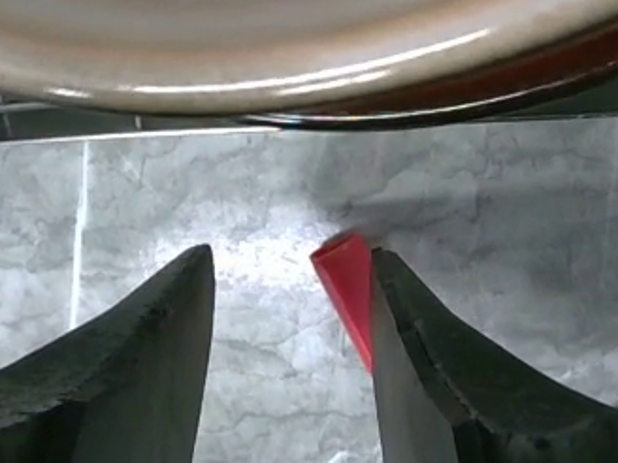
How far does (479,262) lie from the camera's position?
158 mm

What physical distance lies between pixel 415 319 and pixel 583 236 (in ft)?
0.20

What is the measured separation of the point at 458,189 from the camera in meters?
0.15

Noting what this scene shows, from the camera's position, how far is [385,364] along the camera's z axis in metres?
0.11

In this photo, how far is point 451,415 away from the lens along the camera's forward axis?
2.69 inches

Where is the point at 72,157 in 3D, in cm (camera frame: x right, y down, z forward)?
(-6.1, -1.9, 19.2)

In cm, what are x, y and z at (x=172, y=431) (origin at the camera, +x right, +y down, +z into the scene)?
(-2.0, 2.9, 11.0)

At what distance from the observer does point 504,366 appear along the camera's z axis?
0.09m

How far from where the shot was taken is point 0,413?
6.8 centimetres

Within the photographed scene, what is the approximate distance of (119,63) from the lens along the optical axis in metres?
0.05

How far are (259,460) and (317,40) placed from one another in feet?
0.56

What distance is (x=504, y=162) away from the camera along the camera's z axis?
15.0cm

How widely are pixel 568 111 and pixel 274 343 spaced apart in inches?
3.53

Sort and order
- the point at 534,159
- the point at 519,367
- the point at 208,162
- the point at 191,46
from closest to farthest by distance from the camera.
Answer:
the point at 191,46 → the point at 519,367 → the point at 534,159 → the point at 208,162

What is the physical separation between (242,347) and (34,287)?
66 mm

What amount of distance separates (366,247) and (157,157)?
56 millimetres

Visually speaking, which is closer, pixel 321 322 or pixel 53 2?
pixel 53 2

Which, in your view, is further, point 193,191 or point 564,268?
point 193,191

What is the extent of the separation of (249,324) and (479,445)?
141 millimetres

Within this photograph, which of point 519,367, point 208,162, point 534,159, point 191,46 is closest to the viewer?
point 191,46

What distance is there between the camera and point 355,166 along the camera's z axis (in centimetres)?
16.2

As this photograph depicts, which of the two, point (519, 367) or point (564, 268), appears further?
point (564, 268)

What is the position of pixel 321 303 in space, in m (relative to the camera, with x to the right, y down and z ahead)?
(0.003, 0.017, 0.177)
